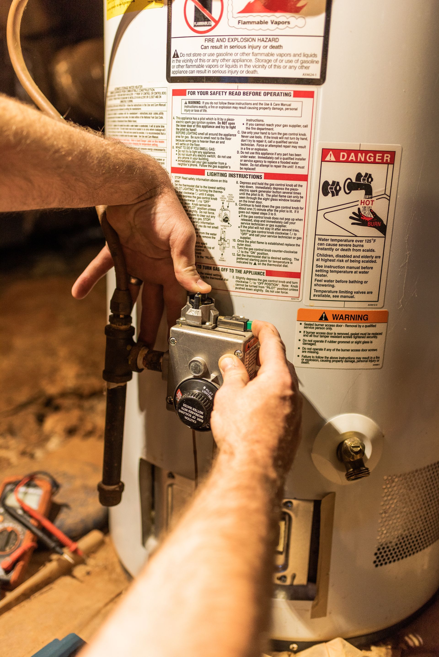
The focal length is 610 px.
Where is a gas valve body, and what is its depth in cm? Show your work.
Pixel: (204, 358)
Endpoints: (185, 424), (212, 299)
Size in pixels = sqrt((212 - 185)^2 + (424 - 299)^2) = 128 px
Actual size: about 12.8 cm
Depth = focal length * actual size / size in pixels = 610 * 12.8 / 128 = 61.0 cm
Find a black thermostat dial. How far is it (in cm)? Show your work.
Pixel: (195, 403)
Endpoints: (194, 378), (197, 430)
Size in pixels = sqrt((197 - 194)^2 + (430 - 378)^2) = 52 px
Actual size: about 5.1 cm
Depth = focal length * actual size / size in pixels = 610 * 5.1 / 52 = 59.8 cm
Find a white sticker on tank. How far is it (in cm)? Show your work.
Pixel: (246, 184)
Endpoints: (236, 87), (258, 294)
Size in pixels = sqrt((258 - 236)^2 + (294 - 87)^2) = 208 px
Actual size: about 20.9 cm
Depth = focal length * actual size / size in pixels = 610 * 20.9 / 208 = 61.3 cm
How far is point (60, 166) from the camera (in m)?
0.575
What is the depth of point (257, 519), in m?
0.440
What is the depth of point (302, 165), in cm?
58.9
